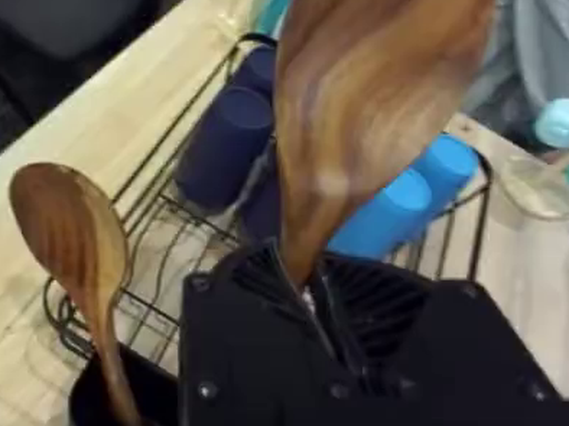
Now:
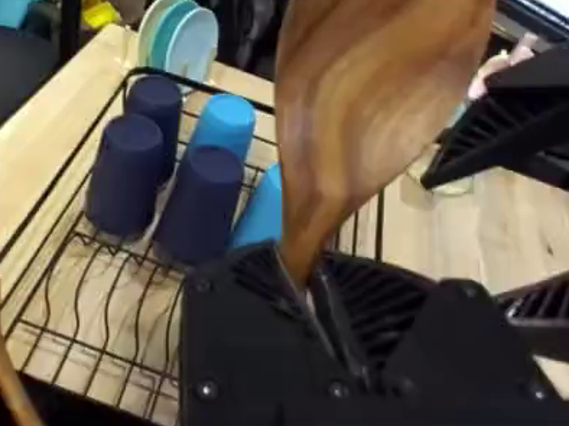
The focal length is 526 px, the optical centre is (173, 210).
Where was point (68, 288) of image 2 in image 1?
[150, 251]
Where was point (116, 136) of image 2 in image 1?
[228, 111]
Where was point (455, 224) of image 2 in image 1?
[543, 249]
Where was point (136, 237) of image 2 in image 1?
[219, 211]
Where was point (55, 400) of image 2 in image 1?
[147, 378]
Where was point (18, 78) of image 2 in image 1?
[101, 8]
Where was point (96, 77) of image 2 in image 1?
[197, 31]
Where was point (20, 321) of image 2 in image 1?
hidden
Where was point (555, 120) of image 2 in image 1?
out of view
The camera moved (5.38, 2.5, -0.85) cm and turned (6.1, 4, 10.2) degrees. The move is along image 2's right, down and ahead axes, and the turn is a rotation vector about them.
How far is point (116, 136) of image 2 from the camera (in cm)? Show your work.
Match in image 1: (228, 111)
Lens distortion: small
Without the rotation = (228, 111) rotated by (-6.1, -4, -10.2) degrees = (178, 163)
Disparity in x = 178 - 116 = 62 px
Pixels from centre = 178 - 173 = 5 px
Depth = (focal length * move right - pixels from centre * move ahead) / disparity = (526 * 5.38 - 5 * (-0.85)) / 62 = (2829.88 - (-4.25)) / 62 = 2834.13 / 62 = 45.7 cm
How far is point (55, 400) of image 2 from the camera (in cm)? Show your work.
Match in image 1: (147, 378)
Lens distortion: small
Without the rotation = (147, 378) rotated by (-6.1, -4, -10.2) degrees = (145, 448)
Disparity in x = 145 - 55 = 90 px
Pixels from centre = 145 - 173 = -28 px
Depth = (focal length * move right - pixels from centre * move ahead) / disparity = (526 * 5.38 - (-28) * (-0.85)) / 90 = (2829.88 - 23.8) / 90 = 2806.08 / 90 = 31.2 cm
